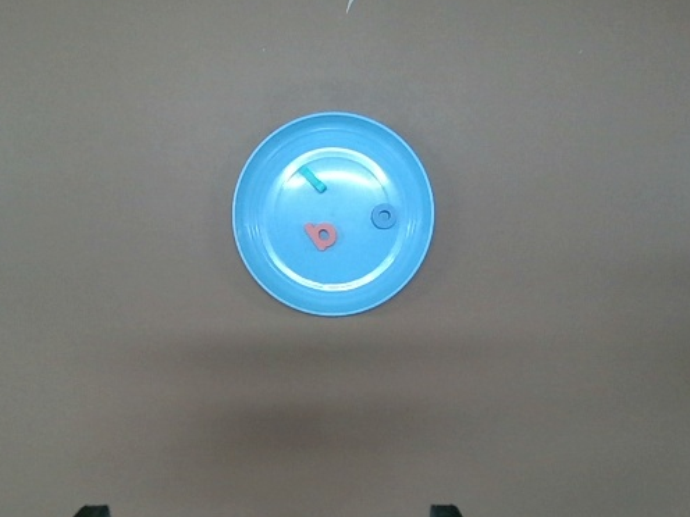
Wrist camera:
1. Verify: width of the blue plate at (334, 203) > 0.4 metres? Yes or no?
no
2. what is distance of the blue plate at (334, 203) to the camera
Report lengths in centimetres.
54 centimetres
